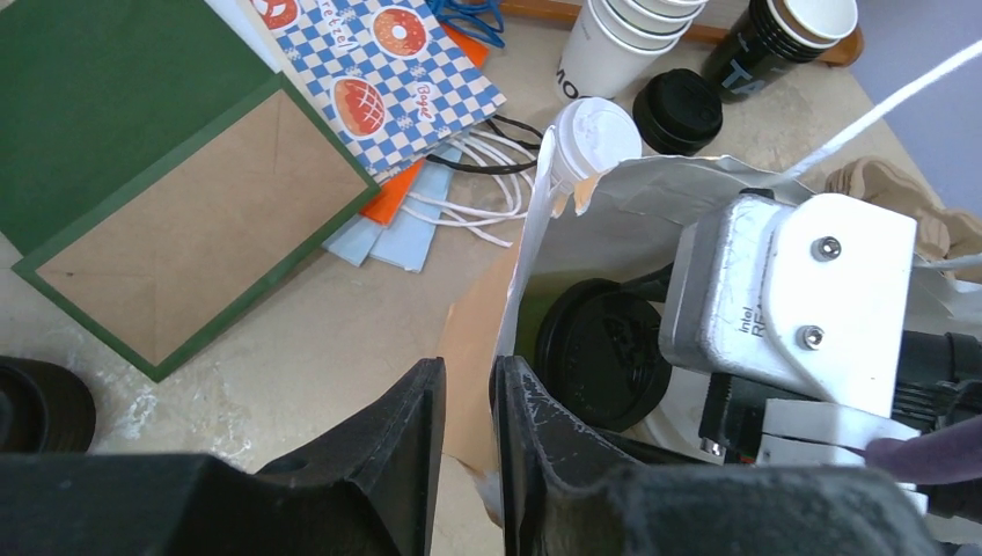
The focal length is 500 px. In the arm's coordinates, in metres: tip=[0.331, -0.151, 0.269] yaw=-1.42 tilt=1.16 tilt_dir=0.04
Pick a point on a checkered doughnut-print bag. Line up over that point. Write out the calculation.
Checkered doughnut-print bag: pixel (372, 70)
Going straight down, the gripper lands at: (399, 415)
Gap right in the image ≈ -0.045 m
Gap up in the image ≈ 0.271 m
Image right, in the arm's axes = (cos(yaw), sin(yaw)) = (cos(-1.42), sin(-1.42)) = (0.150, -0.989)
Image up, in the arm's axes = (-sin(yaw), cos(yaw)) = (0.989, 0.150)
Move = gap right × image right + gap up × image up = -0.045 × (0.150, -0.989) + 0.271 × (0.989, 0.150) = (0.261, 0.085) m
New position = tip + move = (0.331, -0.151) + (0.261, 0.085) = (0.592, -0.066) m
Distance to move = √(0.261² + 0.085²) = 0.274 m
Already lined up (within 0.02 m)? 0.274 ≥ 0.02, so no
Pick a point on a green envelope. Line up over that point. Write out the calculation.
Green envelope: pixel (127, 151)
Going straight down, the gripper lands at: (399, 415)
Gap right in the image ≈ -0.205 m
Gap up in the image ≈ 0.174 m
Image right, in the arm's axes = (cos(yaw), sin(yaw)) = (cos(-1.42), sin(-1.42)) = (0.150, -0.989)
Image up, in the arm's axes = (-sin(yaw), cos(yaw)) = (0.989, 0.150)
Move = gap right × image right + gap up × image up = -0.205 × (0.150, -0.989) + 0.174 × (0.989, 0.150) = (0.141, 0.229) m
New position = tip + move = (0.331, -0.151) + (0.141, 0.229) = (0.472, 0.078) m
Distance to move = √(0.141² + 0.229²) = 0.269 m
Already lined up (within 0.02 m)? 0.269 ≥ 0.02, so no
